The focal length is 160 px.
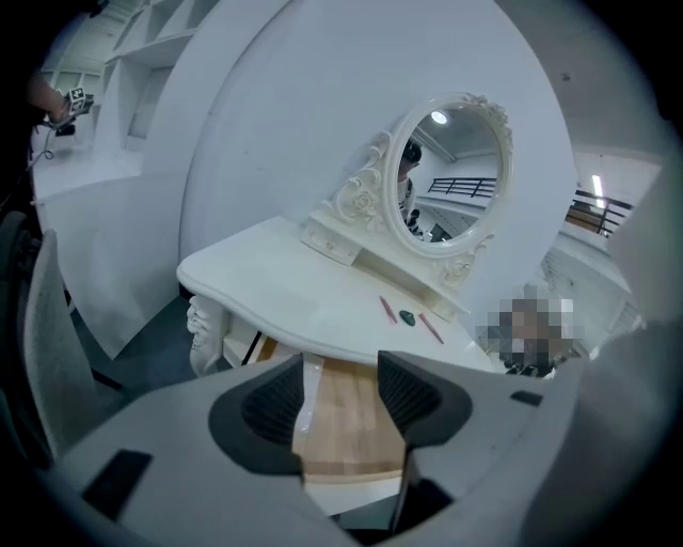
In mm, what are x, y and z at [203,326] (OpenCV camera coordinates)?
(-262, 101, 251)

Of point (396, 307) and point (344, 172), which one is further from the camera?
point (344, 172)

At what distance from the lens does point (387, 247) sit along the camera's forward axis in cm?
58.4

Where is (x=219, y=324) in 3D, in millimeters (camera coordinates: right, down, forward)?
(-223, 93, 255)

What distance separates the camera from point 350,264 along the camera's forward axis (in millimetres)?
507

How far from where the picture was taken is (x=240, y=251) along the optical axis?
0.946 feet

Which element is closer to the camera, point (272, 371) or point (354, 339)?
point (272, 371)

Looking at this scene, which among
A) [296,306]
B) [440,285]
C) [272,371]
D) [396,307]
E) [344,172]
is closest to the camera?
[272,371]

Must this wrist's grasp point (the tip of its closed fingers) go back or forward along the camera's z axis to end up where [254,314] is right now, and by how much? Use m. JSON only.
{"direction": "forward", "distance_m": 0.093}

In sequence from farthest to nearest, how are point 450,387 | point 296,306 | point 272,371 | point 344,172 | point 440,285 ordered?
point 440,285
point 344,172
point 296,306
point 272,371
point 450,387

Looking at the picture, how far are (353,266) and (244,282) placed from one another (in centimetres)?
36.3

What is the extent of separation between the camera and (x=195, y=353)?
292 mm

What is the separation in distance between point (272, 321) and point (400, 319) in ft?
1.054

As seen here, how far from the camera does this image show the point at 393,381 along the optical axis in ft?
0.240

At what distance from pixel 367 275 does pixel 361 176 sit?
329 mm

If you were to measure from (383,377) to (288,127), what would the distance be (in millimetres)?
719

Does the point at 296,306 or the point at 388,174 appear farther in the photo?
the point at 388,174

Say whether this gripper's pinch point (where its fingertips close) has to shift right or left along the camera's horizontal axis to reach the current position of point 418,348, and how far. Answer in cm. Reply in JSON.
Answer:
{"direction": "right", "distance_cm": 17.7}

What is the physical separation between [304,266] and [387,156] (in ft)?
1.422

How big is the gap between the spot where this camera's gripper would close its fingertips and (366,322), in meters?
0.218

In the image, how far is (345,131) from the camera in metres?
0.449

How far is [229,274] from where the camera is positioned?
230 mm

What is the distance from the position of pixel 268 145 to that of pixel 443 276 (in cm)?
88.3

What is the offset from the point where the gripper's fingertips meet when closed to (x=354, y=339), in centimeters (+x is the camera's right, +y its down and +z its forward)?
(2.0, 5.6, 15.1)

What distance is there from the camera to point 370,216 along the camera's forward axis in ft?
1.770

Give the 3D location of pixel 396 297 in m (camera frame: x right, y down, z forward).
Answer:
(0.192, 0.076, 0.513)

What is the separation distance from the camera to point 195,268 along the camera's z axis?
19.7 cm
